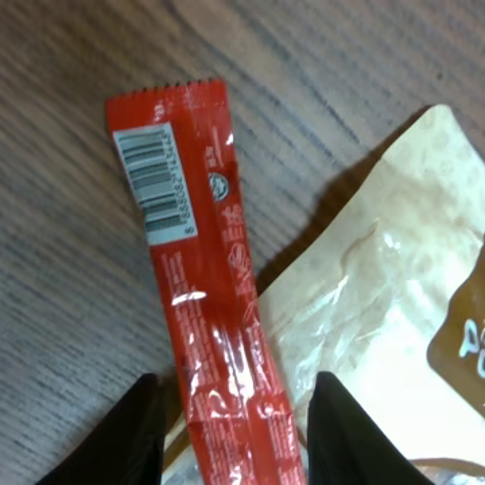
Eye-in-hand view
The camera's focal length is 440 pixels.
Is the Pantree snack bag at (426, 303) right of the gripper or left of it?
Right
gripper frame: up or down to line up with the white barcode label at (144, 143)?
Up
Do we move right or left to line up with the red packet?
Left
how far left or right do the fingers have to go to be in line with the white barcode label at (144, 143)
2.2 cm to the left
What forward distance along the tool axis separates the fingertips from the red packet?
4.5 cm
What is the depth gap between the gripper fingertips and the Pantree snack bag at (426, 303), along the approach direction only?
5.1 cm
